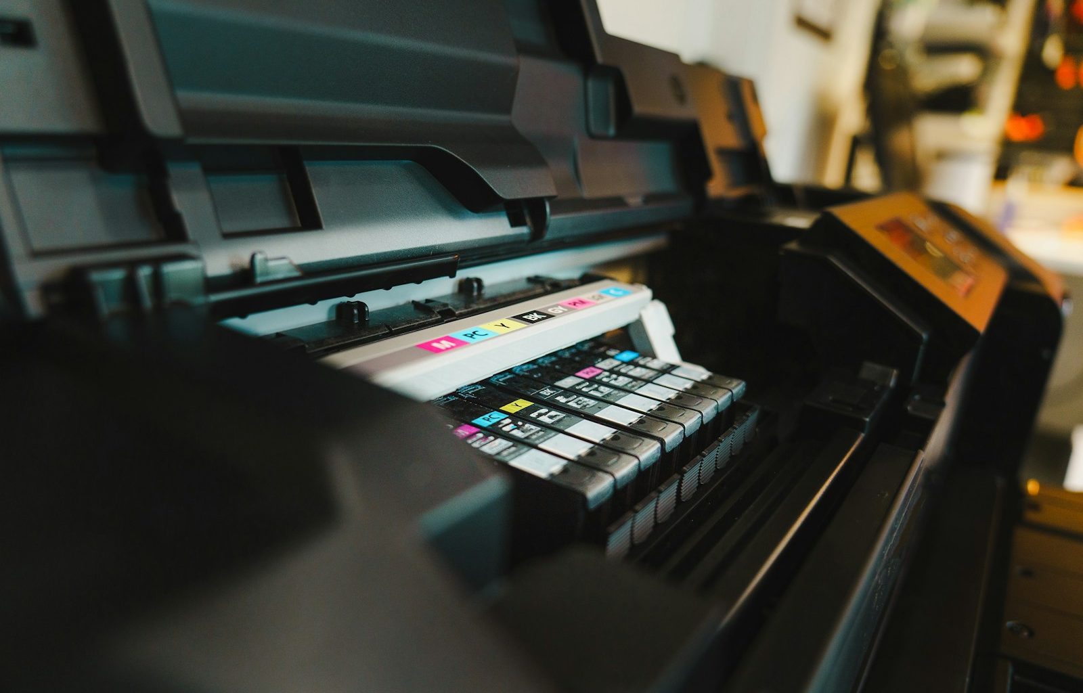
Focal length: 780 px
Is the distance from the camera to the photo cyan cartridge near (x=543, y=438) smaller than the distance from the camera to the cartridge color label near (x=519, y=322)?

yes

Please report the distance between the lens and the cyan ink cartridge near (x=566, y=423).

approx. 222 millimetres

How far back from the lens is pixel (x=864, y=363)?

approx. 300 millimetres

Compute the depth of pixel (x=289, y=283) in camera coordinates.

approx. 205 millimetres

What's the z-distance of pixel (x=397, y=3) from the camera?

approx. 241 millimetres

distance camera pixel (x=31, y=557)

approx. 149 millimetres

